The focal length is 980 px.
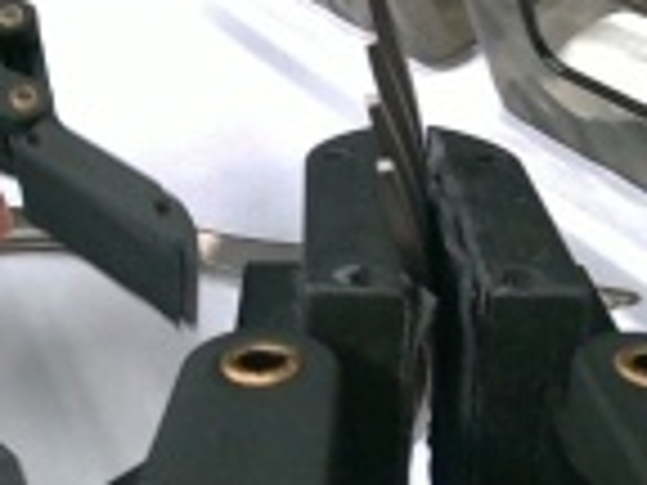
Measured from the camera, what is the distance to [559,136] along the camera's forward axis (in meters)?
0.259

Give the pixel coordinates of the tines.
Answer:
(388, 92)

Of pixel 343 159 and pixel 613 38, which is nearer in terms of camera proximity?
pixel 343 159

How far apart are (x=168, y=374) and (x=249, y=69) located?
128mm

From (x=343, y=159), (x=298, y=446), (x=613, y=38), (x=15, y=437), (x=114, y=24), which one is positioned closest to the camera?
(x=298, y=446)

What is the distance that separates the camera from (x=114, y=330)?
11.14 inches

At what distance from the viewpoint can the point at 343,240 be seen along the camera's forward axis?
82 millimetres

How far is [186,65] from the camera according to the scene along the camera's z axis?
1.203 ft

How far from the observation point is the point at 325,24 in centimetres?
34.7

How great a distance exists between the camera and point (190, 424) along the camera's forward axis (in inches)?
2.47

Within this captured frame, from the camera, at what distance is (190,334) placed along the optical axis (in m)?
0.268

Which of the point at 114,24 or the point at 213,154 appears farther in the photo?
the point at 114,24

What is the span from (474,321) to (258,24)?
0.304m

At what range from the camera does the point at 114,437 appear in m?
0.256

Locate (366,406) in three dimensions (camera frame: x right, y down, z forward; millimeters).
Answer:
(3, 12, 77)

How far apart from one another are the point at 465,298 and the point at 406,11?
8.92 inches

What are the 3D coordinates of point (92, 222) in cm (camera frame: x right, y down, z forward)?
(-4.0, -0.4, 16.8)
